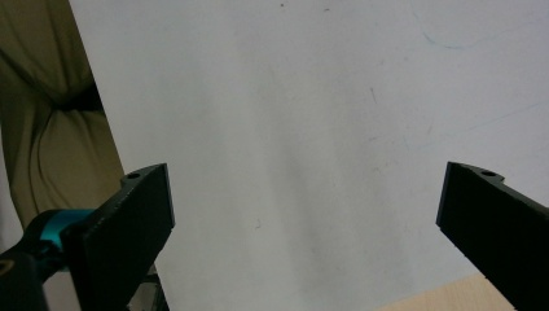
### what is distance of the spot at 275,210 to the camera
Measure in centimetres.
~25.2 cm

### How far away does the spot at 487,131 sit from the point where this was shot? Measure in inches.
~9.9 in

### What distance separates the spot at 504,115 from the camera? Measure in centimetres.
~25.2 cm

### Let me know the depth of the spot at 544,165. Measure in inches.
~9.9 in

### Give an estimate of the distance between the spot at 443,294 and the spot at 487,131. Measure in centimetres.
~15.2 cm

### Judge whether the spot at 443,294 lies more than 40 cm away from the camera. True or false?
false

